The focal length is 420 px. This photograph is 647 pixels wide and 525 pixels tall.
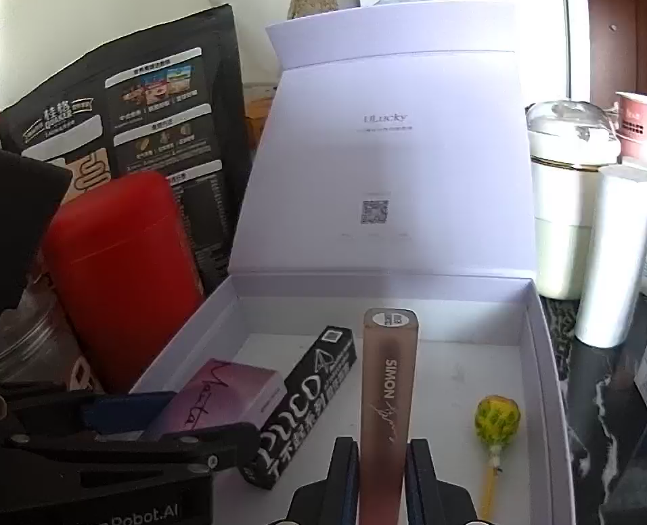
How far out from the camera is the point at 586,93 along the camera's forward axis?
2.393ft

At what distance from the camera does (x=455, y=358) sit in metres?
0.267

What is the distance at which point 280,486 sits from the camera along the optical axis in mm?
202

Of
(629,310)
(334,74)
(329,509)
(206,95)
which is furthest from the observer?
(334,74)

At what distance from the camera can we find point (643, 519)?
13.2cm

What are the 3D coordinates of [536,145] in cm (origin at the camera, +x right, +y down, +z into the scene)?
(15.5, -9.5, 27.7)

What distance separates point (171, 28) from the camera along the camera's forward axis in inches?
11.91

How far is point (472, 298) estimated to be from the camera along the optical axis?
26.4 cm

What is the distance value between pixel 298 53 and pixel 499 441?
37.6 cm

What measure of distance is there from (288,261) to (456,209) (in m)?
0.124

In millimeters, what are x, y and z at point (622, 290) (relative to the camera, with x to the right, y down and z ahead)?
(204, 11, 233)

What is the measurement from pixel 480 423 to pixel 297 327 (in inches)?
6.54

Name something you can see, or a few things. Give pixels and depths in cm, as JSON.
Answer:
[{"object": "white roll", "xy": [616, 257], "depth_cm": 22.7}]

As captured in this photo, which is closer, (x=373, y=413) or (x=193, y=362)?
(x=373, y=413)

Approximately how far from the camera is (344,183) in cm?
31.3

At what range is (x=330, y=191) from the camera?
314 millimetres

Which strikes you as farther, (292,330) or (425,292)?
(292,330)

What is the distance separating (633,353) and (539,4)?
31.49 inches
